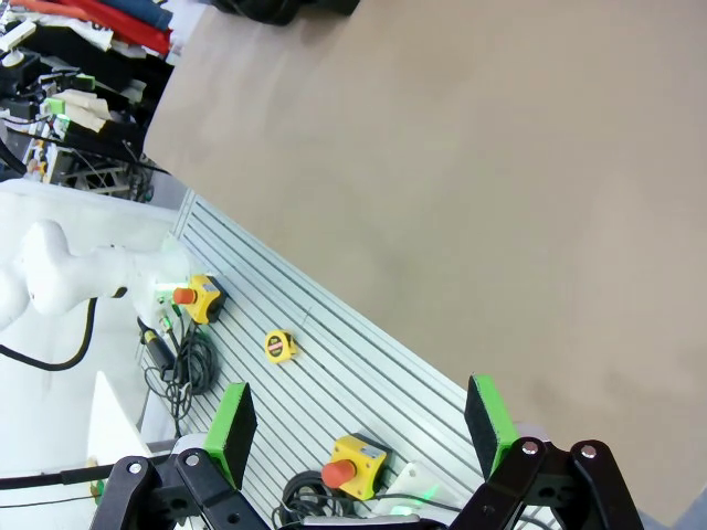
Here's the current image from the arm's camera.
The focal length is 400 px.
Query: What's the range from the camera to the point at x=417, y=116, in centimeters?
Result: 45 cm
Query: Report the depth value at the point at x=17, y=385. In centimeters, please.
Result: 137 cm
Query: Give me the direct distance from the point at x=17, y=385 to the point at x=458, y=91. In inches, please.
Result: 83 in
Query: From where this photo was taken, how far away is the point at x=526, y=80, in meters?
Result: 0.37 m
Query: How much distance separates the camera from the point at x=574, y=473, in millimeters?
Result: 88 mm
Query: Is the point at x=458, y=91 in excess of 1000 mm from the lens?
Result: no
